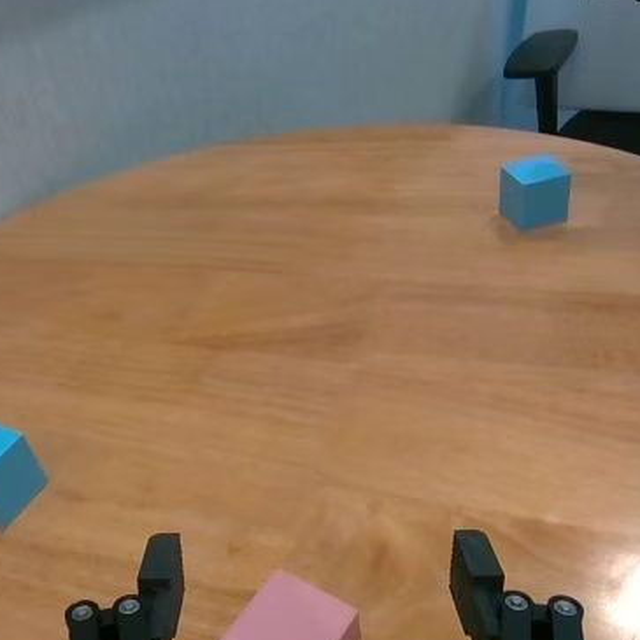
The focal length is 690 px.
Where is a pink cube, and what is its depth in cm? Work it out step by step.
Position in the image: (295, 630)
Endpoints: (229, 630), (359, 620)
Span in pixels = sqrt((359 - 229)^2 + (630 - 620)^2) = 130 px
Real span: about 3.8 cm
Depth = focal length * real span / span in pixels = 690 * 3.8 / 130 = 20.2 cm
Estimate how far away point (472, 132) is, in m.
0.531
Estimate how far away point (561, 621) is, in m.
0.138
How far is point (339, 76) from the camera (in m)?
0.891
